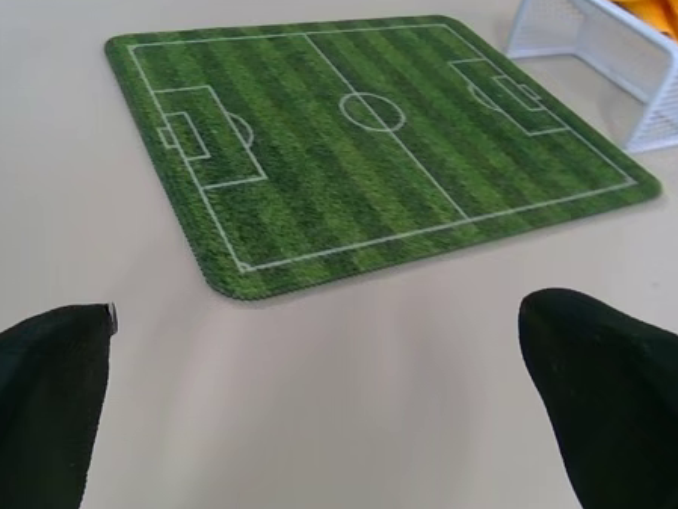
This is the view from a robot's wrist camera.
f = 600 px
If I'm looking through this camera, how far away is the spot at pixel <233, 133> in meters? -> 0.284 m or so.
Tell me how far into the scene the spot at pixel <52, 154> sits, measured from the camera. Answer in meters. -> Maybe 0.251 m.
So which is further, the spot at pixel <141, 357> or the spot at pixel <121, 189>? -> The spot at pixel <121, 189> is the farther one.
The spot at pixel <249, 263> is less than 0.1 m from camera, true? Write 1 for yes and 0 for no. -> 0
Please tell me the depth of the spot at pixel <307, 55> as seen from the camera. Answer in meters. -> The depth is 0.354 m.
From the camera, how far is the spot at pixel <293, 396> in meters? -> The spot at pixel <293, 396> sits about 0.187 m away.
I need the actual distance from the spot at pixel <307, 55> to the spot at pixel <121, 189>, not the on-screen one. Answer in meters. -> I get 0.160 m.
